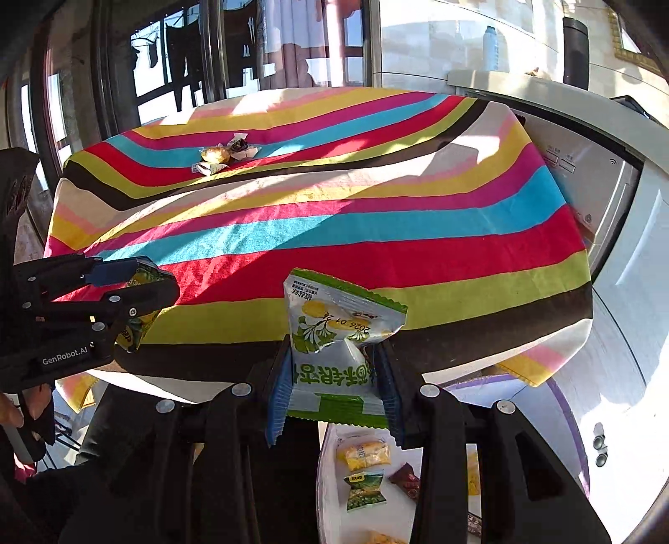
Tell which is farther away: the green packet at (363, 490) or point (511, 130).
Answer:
Farther: point (511, 130)
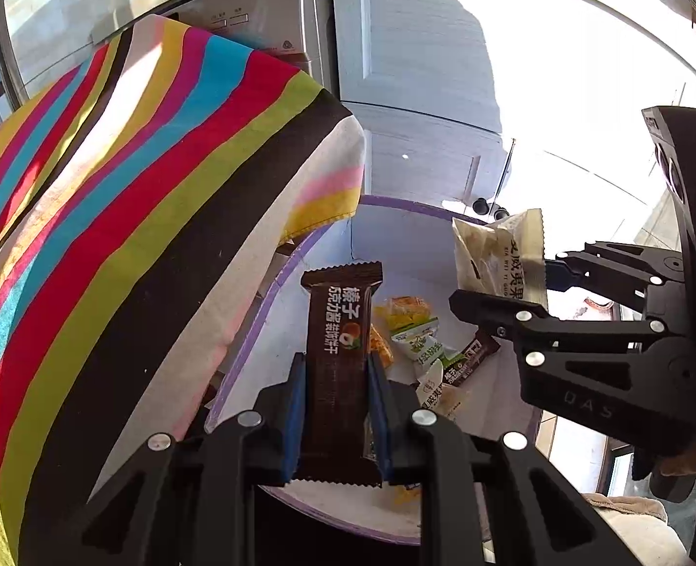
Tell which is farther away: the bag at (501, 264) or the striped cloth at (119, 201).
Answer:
Farther: the striped cloth
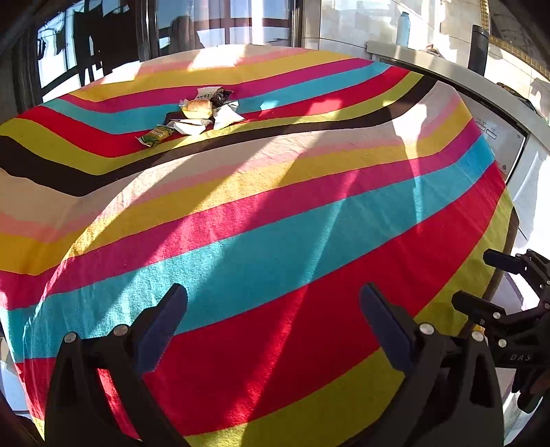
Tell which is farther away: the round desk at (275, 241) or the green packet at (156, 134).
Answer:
Farther: the green packet
